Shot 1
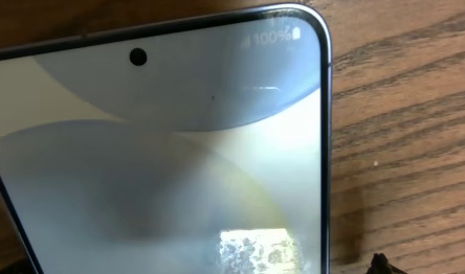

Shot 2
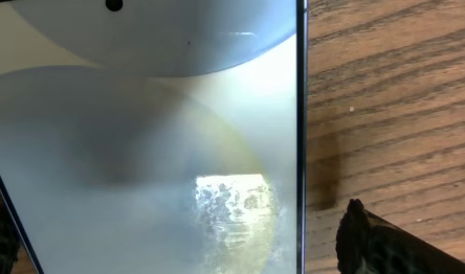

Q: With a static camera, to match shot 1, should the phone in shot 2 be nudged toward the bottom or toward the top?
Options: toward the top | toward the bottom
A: toward the bottom
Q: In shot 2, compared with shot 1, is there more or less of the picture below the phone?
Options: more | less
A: more
